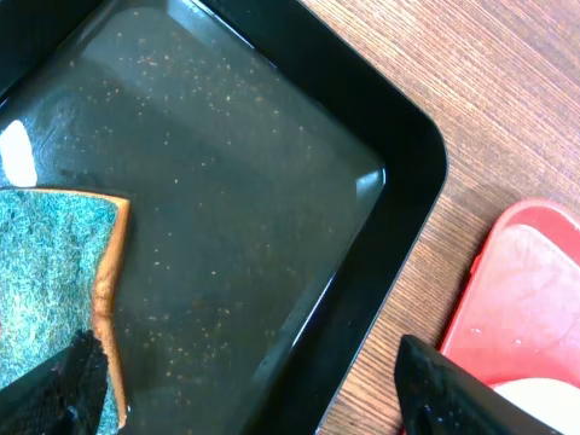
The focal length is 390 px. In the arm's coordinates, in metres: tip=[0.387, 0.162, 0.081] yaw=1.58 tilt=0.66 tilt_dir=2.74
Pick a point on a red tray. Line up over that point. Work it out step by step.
Red tray: at (544, 324)
Going straight down, the gripper lands at: (191, 318)
Gap right in the picture ≈ 0.225 m
Gap up in the picture ≈ -0.010 m
Picture right, in the arm's axes = (cos(yaw), sin(yaw)) = (cos(1.58), sin(1.58)) = (-0.009, 1.000)
Picture up, in the arm's axes = (-sin(yaw), cos(yaw)) = (-1.000, -0.009)
Move = gap right × picture right + gap up × picture up = 0.225 × (-0.009, 1.000) + (-0.010) × (-1.000, -0.009) = (0.008, 0.225) m
New position = tip + move = (0.387, 0.162) + (0.008, 0.225) = (0.395, 0.387) m
Length of the move = √(0.008² + 0.225²) = 0.225 m
Lined up before the move (within 0.02 m)? 0.225 ≥ 0.02, so no
